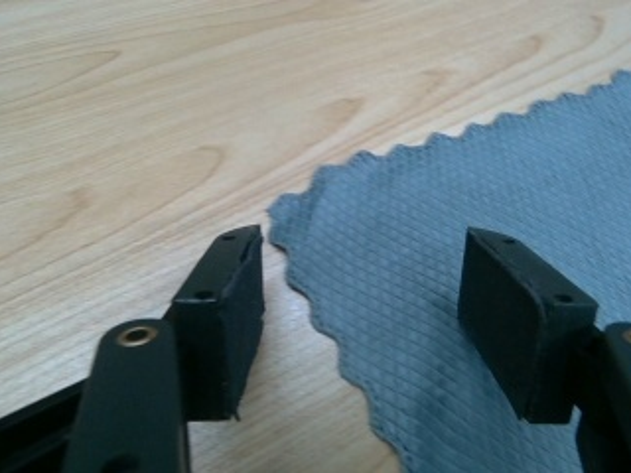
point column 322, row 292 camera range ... 111 millimeters
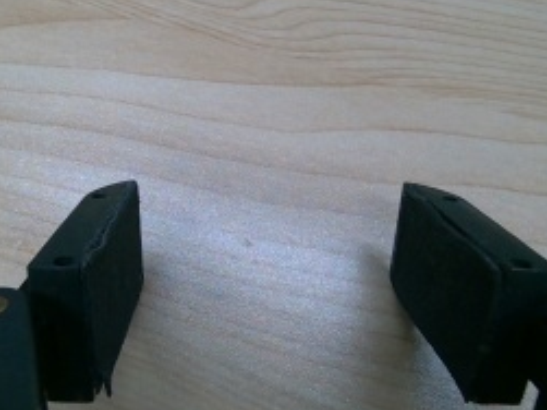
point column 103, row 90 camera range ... 129 millimeters
